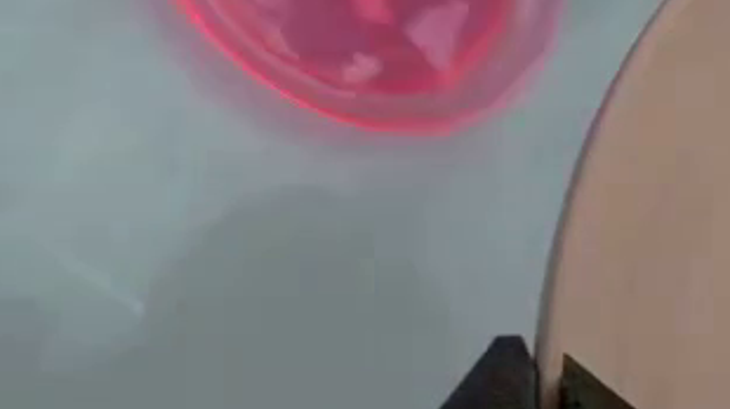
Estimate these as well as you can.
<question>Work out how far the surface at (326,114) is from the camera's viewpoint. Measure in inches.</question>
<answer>9.7in</answer>
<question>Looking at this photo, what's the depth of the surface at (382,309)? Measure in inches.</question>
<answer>9.6in</answer>
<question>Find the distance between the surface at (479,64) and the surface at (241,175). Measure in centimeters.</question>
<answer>9.6cm</answer>
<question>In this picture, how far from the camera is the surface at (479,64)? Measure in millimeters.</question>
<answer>271mm</answer>
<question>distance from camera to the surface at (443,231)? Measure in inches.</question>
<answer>10.1in</answer>
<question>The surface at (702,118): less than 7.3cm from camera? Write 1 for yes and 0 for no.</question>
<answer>0</answer>
